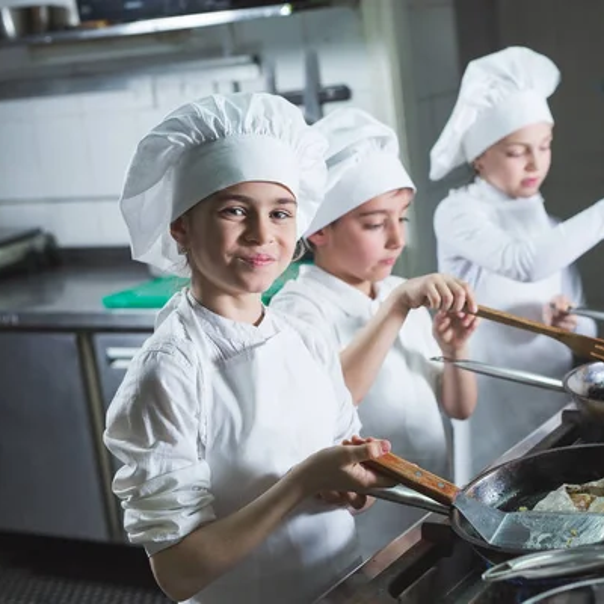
Of the two, the frying pan @ (545,480) and the child in chef hat @ (384,308), the one nearest the camera is the frying pan.
For the white chef hat @ (218,165) versus the surface at (308,289), the deeper object is the surface at (308,289).
The actual distance between the frying pan @ (545,480) and the child in chef hat @ (384,308) is close to 0.52 m.
